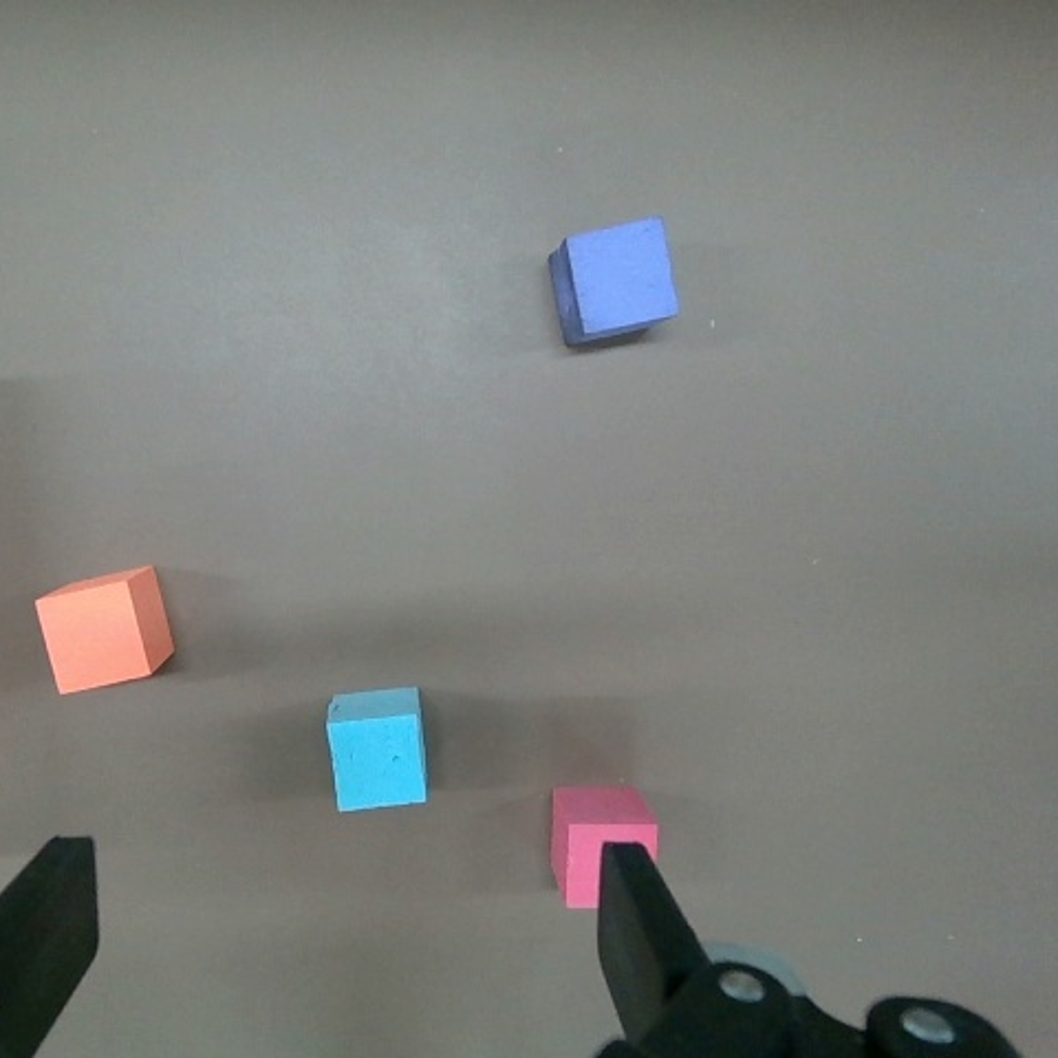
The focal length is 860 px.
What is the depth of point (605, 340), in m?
0.571
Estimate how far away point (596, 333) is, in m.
0.527
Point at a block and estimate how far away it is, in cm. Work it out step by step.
Pixel: (106, 633)
Endpoints: (48, 645), (165, 615)
Size in the image = √((165 − 48)² + (645 − 615)²) = 121 px
True size ≈ 7.5 cm
Depth = focal length × true size ÷ size in the image = 860 × 7.5 ÷ 121 = 53.3 cm
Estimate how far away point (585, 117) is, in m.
0.552
